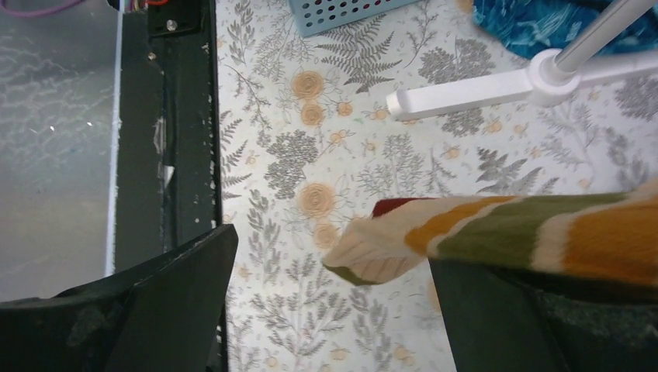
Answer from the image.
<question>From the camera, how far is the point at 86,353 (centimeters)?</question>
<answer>~6.1 cm</answer>
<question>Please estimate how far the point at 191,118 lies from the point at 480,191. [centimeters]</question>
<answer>~35.4 cm</answer>
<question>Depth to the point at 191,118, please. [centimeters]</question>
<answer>~41.7 cm</answer>
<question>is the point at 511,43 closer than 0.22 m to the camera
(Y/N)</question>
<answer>N</answer>
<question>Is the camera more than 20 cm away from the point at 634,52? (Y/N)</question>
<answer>Y</answer>
